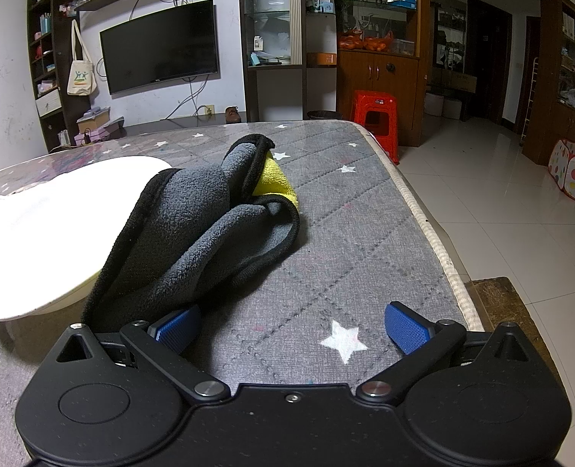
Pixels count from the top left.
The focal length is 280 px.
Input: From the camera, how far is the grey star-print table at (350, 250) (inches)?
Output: 7.9 in.
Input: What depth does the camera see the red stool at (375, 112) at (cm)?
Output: 179.8 cm.
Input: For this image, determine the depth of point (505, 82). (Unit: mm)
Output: 2971 mm.
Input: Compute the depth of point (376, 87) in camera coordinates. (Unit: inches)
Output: 75.2 in.
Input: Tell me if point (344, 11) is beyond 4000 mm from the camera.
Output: No.
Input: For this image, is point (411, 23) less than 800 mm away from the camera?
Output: No.
